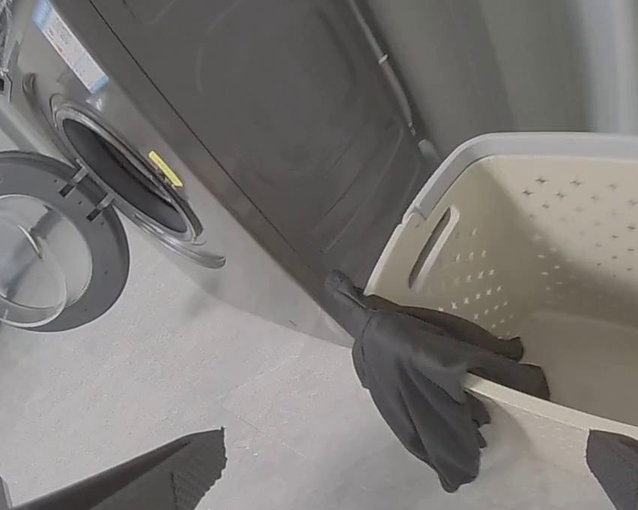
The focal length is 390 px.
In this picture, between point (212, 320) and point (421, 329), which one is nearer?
point (421, 329)

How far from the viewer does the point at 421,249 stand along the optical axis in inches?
15.93

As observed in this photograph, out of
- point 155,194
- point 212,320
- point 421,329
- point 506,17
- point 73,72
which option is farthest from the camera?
point 212,320

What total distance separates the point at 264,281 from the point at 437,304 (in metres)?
0.319

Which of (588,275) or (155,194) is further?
(155,194)

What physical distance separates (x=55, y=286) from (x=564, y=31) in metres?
1.225

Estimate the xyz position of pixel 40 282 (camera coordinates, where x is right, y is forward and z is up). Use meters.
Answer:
(-0.682, 0.867, -0.071)

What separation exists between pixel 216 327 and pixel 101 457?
0.521 meters

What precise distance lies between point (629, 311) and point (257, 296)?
0.650m

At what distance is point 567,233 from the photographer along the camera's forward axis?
1.384 ft

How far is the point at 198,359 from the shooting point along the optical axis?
1023mm

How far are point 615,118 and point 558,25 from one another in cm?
22.5

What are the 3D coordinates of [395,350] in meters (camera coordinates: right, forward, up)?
(0.057, 0.291, -0.073)

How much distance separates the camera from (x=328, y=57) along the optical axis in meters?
0.549

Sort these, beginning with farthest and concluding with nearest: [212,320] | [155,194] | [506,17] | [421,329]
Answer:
[212,320] → [155,194] → [506,17] → [421,329]

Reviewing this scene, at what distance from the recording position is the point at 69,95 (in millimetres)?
496

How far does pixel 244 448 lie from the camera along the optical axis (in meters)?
0.764

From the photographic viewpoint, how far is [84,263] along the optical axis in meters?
0.865

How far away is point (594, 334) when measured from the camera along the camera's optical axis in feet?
1.644

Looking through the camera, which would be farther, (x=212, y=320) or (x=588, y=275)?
(x=212, y=320)

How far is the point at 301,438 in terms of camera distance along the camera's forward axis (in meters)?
0.706

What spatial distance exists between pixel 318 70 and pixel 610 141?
1.337 ft

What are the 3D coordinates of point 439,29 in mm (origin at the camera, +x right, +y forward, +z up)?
(240, 716, 478)
